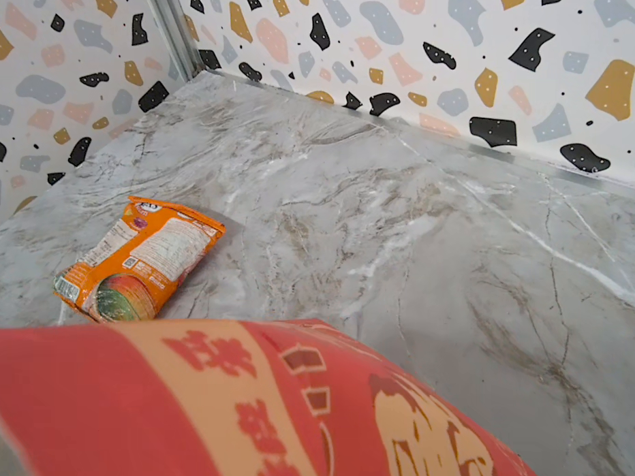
Input: Report the depth value at the spot at [291, 186]. No need to be exact.
Output: 543 mm
Input: how far between the orange packet near [138, 268] and the spot at [348, 120]
No need to be exact.
Output: 317 mm
Input: From the camera's point of view, is the orange packet near [138, 268] more than 950 mm away? True or false?
Output: false
Input: Depth of the spot at [561, 230] from the viewer? No need to be exact.
Output: 426 mm
Input: Length of the straight line joining the spot at [561, 230] and the spot at [238, 436]? No need to be exact.
Output: 429 mm
